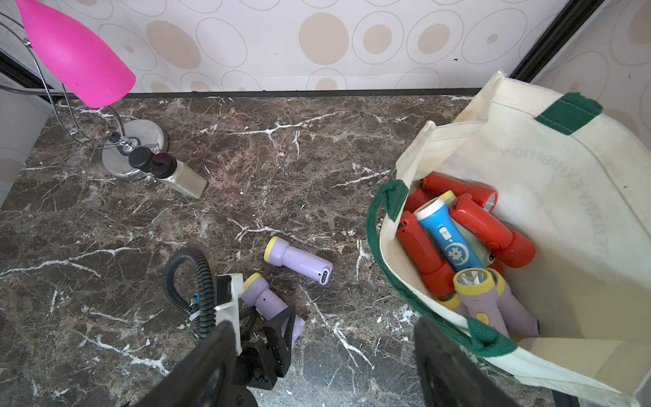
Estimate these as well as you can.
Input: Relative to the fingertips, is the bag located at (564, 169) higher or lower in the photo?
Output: In the photo, the bag located at (564, 169) appears higher than the fingertips.
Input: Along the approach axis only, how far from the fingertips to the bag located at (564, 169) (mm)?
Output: It's 200 millimetres.
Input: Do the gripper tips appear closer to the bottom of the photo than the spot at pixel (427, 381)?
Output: No.
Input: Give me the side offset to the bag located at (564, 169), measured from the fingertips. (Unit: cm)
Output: About 28 centimetres right.
